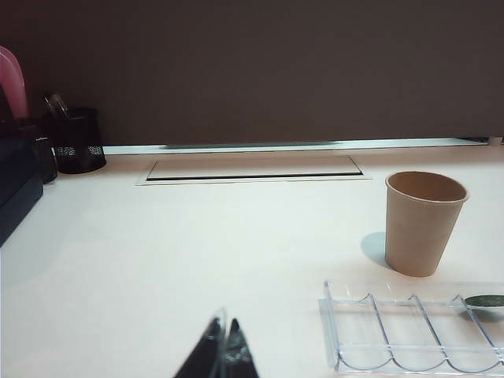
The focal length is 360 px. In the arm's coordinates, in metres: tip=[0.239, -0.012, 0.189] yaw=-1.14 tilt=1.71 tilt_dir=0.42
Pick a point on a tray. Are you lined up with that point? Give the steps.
Tray: at (399, 327)
Where the gripper would land if it went straight down: below the image
Offset right in the image ≈ 0.121 m
Offset up in the image ≈ 0.173 m
Image right, in the arm's axes = (cos(yaw), sin(yaw)) = (cos(-1.14), sin(-1.14)) = (0.418, -0.909)
Image up, in the arm's axes = (-sin(yaw), cos(yaw)) = (0.909, 0.418)
Move = offset right * image right + offset up * image up = 0.121 * (0.418, -0.909) + 0.173 * (0.909, 0.418) = (0.208, -0.038) m
New position = tip + move = (0.239, -0.012) + (0.208, -0.038) = (0.447, -0.050) m
Length of the move = sqrt(0.208^2 + (-0.038)^2) = 0.211 m
Lined up (within 0.02 m)? 0.211 >= 0.02, so no
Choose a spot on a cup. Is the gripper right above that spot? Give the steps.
Cup: at (422, 234)
Where the gripper would land if it went straight down: below the image
Offset right in the image ≈ 0.161 m
Offset up in the image ≈ 0.236 m
Image right, in the arm's axes = (cos(yaw), sin(yaw)) = (cos(-1.14), sin(-1.14)) = (0.418, -0.909)
Image up, in the arm's axes = (-sin(yaw), cos(yaw)) = (0.909, 0.418)
Move = offset right * image right + offset up * image up = 0.161 * (0.418, -0.909) + 0.236 * (0.909, 0.418) = (0.282, -0.048) m
New position = tip + move = (0.239, -0.012) + (0.282, -0.048) = (0.521, -0.060) m
Length of the move = sqrt(0.282^2 + (-0.048)^2) = 0.286 m
Lined up (within 0.02 m)? 0.286 >= 0.02, so no
